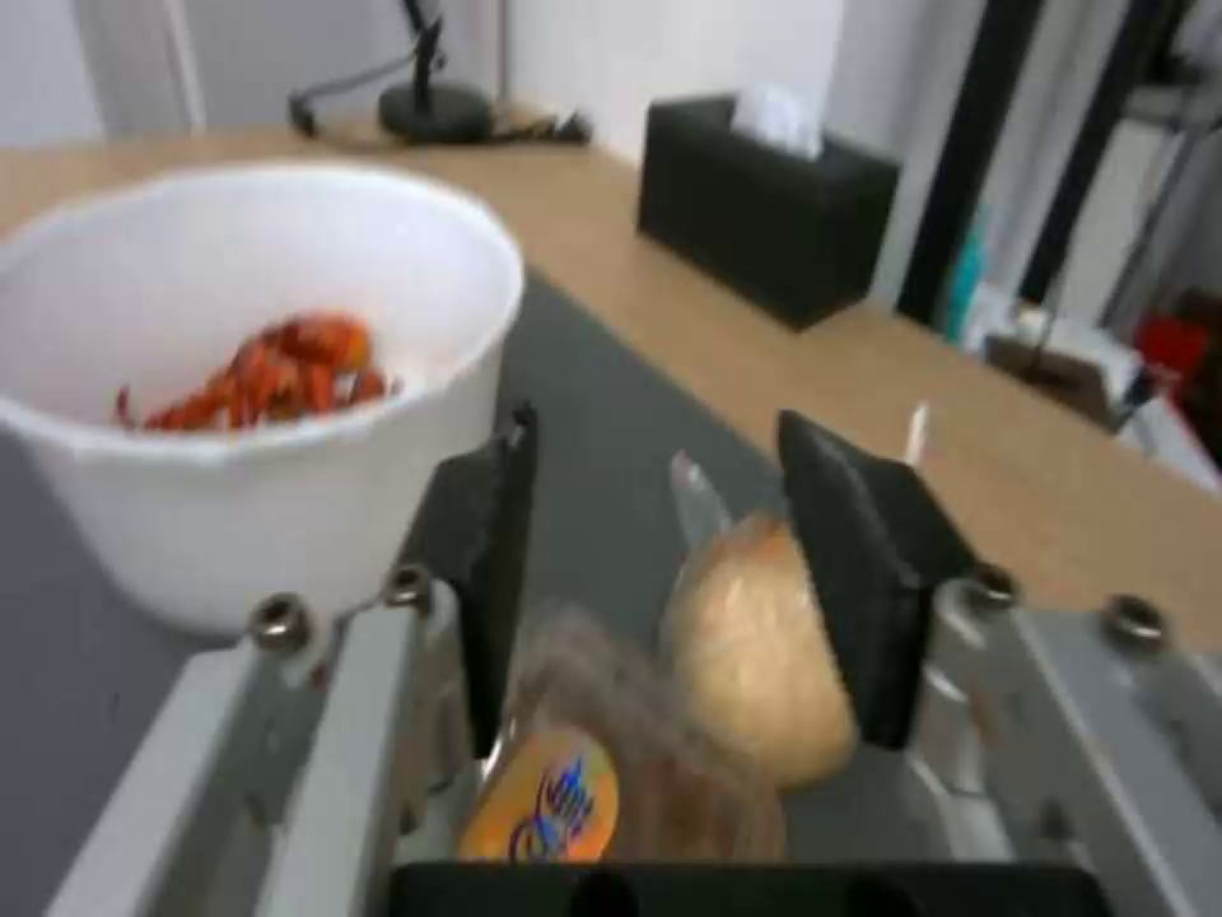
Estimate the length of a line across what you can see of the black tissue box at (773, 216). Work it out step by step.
Physical size ≈ 22.2 cm
Edge pixels: (644, 165), (876, 258)
Size in the image = √((876 − 644)² + (258 − 165)²) = 250 px
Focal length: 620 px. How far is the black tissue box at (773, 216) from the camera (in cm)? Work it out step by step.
Depth = focal length × physical size ÷ size in the image = 620 × 22.2 ÷ 250 = 55.1 cm
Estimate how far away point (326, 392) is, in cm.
33.0
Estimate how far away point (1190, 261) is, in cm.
202.7
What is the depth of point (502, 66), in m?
0.932
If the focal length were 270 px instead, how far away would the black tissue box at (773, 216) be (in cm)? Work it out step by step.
Depth = focal length × physical size ÷ size in the image = 270 × 22.2 ÷ 250 = 24.0 cm
